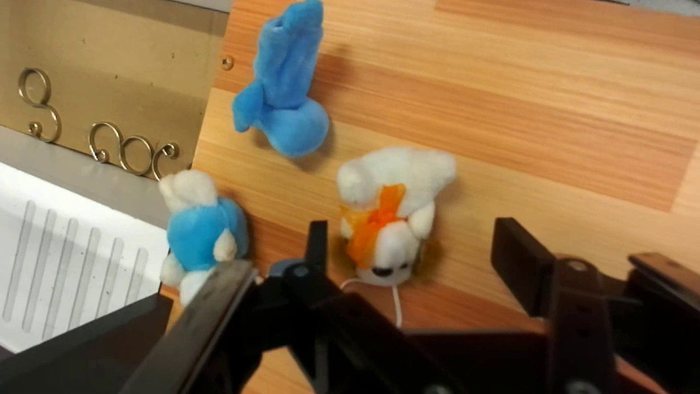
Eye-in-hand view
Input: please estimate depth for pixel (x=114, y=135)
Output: ~37.0 cm.
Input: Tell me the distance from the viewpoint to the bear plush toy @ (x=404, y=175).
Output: ~17.5 cm.
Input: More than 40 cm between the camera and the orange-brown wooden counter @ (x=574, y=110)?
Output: No.
